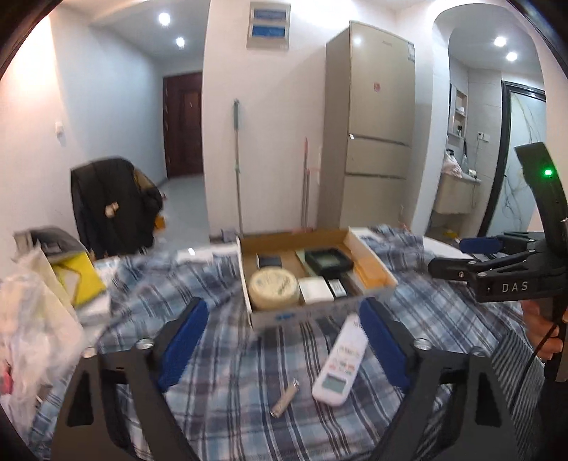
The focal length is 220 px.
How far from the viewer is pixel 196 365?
0.727 feet

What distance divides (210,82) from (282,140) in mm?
730

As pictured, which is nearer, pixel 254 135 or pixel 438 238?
pixel 254 135

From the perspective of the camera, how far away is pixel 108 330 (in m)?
0.20

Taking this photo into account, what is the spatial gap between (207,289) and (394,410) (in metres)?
0.32

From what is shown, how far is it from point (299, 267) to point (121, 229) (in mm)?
1258

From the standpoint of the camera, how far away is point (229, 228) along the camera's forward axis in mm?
1826

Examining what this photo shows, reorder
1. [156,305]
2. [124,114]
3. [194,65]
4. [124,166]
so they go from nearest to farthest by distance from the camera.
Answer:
[156,305], [124,166], [124,114], [194,65]

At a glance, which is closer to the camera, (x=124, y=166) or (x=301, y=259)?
(x=301, y=259)

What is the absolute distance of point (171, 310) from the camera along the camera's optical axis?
272 mm

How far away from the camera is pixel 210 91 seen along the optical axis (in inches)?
49.78

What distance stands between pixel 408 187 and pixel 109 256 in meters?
2.39

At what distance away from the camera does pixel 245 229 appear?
1851 mm

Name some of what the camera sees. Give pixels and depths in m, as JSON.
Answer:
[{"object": "nail clipper", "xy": [288, 394], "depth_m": 0.196}, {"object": "cardboard box", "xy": [320, 308], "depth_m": 0.284}, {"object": "plaid cloth", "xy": [227, 376], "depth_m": 0.207}, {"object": "white remote", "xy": [341, 360], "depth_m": 0.224}]

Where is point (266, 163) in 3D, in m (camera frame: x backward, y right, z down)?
(-1.610, -0.137, -0.588)

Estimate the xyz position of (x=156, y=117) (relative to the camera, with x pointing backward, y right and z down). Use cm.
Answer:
(-295.3, -227.3, -218.4)

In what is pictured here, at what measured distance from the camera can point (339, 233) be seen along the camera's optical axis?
1.495 ft

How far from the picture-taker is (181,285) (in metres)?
0.32
